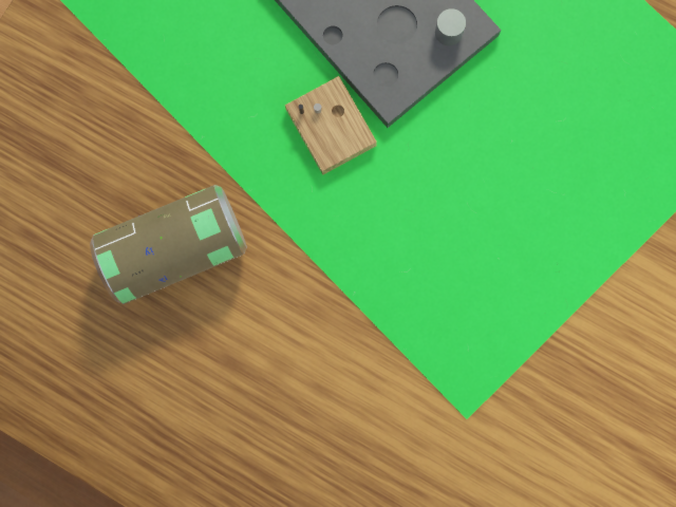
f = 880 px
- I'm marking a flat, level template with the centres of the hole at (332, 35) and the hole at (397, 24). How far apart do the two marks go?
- Approximately 6.0 cm.
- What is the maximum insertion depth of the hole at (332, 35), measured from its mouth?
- Approximately 0.5 cm.
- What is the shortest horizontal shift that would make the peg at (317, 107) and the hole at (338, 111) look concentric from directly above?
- Approximately 1.8 cm.
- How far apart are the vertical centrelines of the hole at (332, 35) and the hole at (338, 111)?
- Approximately 7.3 cm.
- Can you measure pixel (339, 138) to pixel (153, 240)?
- Approximately 19.2 cm.
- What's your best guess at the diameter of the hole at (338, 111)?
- Approximately 1.2 cm.
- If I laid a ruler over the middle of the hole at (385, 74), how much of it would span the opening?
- Approximately 2.3 cm.
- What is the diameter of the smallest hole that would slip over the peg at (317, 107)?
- Approximately 0.7 cm.
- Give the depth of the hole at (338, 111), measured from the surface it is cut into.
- Approximately 0.6 cm.
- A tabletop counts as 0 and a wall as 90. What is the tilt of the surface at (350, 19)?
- Approximately 0°.
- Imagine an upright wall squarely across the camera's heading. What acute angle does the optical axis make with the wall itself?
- Approximately 8°.
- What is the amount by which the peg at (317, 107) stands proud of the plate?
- Approximately 0.9 cm.
